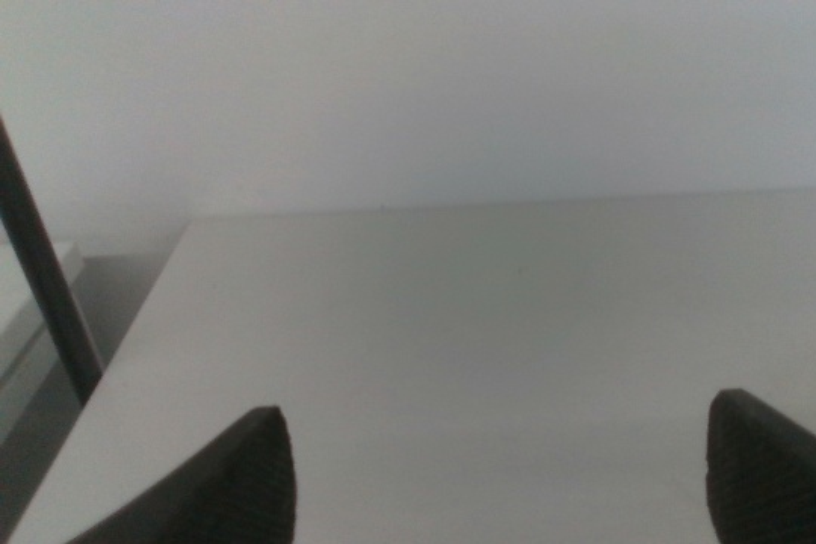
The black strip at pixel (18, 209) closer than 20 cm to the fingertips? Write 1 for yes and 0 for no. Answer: 0
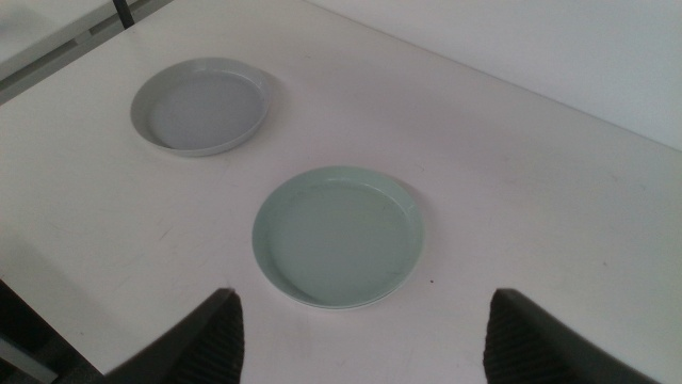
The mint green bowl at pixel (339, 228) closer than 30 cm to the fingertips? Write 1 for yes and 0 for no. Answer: 0
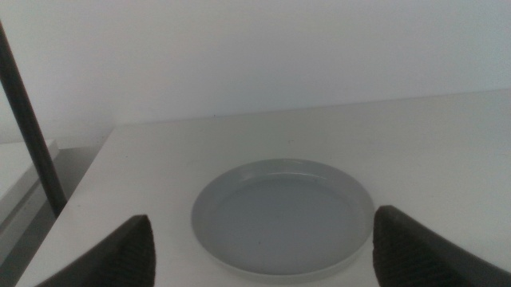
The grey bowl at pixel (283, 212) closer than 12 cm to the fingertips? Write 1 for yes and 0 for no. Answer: 0
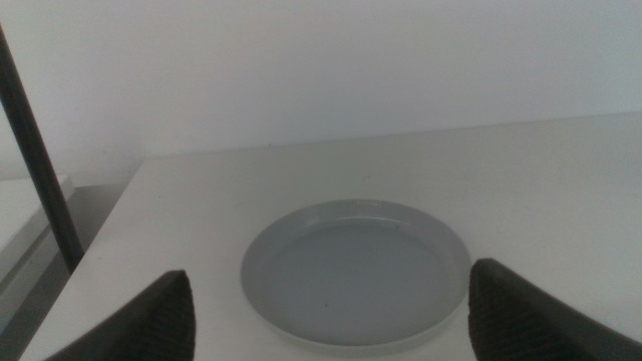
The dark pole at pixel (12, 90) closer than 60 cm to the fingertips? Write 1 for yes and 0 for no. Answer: 1
